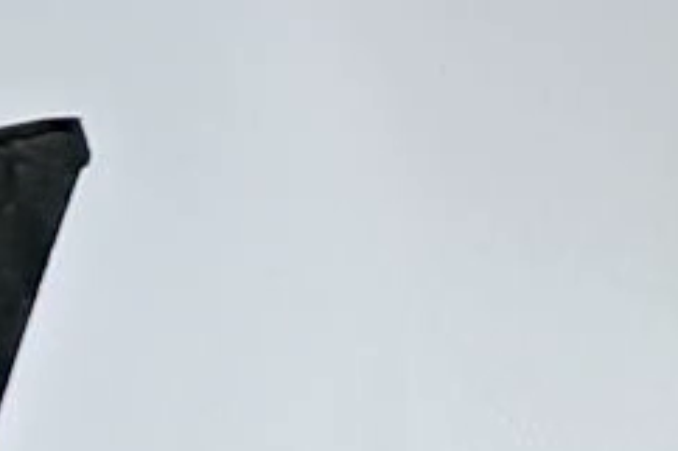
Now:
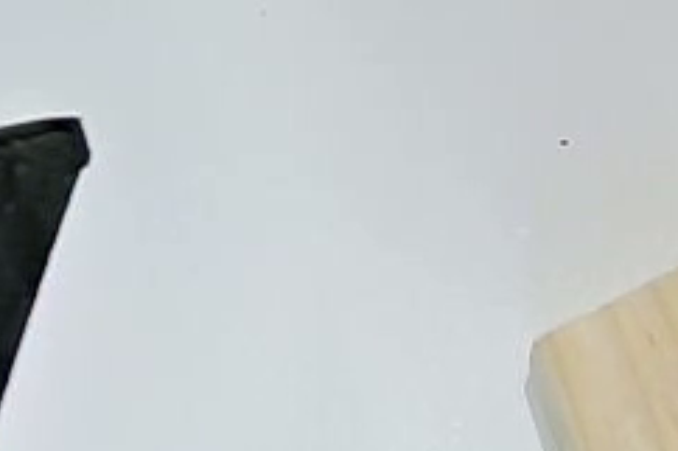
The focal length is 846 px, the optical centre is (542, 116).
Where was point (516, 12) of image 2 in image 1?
[675, 76]
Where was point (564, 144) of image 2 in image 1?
out of view
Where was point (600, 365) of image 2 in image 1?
out of view
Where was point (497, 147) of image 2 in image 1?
[668, 201]
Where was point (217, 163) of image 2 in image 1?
[419, 209]
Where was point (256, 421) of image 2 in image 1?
[478, 441]
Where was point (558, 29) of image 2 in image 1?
out of view
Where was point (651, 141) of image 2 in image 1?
out of view
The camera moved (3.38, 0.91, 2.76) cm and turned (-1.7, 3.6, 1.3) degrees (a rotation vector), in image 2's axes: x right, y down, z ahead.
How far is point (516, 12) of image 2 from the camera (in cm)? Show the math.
Same point in image 1: (675, 76)
Lens distortion: small
With the camera's turn undone = (675, 76) rotated by (1.7, -3.6, -1.3) degrees = (620, 49)
Parallax in x = 620 - 516 = 104 px
Pixels from centre = 620 - 542 = 78 px
Depth = (focal length * move right - pixels from centre * move ahead) / parallax = (846 * 3.38 - 78 * 2.76) / 104 = (2859.48 - 215.28) / 104 = 2644.2 / 104 = 25.4 cm
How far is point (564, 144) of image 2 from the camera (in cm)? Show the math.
Same point in image 1: out of view, so can't triangulate
Depth ~ 22.3 cm
